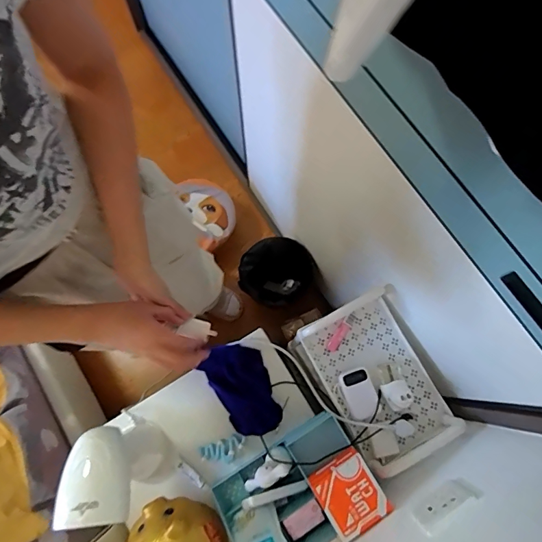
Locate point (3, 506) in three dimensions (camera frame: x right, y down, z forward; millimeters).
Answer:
(-524, 461, 781)

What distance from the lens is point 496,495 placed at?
65.8cm

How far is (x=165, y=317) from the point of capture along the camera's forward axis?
1.735ft

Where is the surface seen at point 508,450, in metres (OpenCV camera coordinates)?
(0.410, 0.311, 0.677)

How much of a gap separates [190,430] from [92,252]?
55.9 centimetres

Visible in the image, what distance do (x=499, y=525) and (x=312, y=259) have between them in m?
0.783

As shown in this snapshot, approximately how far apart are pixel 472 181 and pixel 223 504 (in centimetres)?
75.7

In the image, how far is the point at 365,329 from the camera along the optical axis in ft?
2.842

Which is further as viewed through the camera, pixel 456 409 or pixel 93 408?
pixel 93 408

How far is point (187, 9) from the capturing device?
1.306 m

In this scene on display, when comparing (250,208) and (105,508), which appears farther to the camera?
(250,208)

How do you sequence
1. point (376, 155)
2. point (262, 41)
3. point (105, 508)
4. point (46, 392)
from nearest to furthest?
point (105, 508), point (376, 155), point (262, 41), point (46, 392)

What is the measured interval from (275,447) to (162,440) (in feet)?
0.803

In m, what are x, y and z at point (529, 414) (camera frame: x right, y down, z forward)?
(0.395, 0.220, 0.598)

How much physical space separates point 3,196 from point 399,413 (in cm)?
77.5

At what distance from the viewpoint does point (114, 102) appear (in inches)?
17.41

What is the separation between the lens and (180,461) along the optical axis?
0.834 metres

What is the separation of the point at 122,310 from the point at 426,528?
0.517 meters

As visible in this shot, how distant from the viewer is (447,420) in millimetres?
798

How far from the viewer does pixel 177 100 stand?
1584mm

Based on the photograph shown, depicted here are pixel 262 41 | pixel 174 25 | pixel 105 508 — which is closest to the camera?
pixel 105 508

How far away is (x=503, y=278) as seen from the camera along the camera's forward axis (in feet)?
1.610

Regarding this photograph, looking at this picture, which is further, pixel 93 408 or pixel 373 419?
pixel 93 408
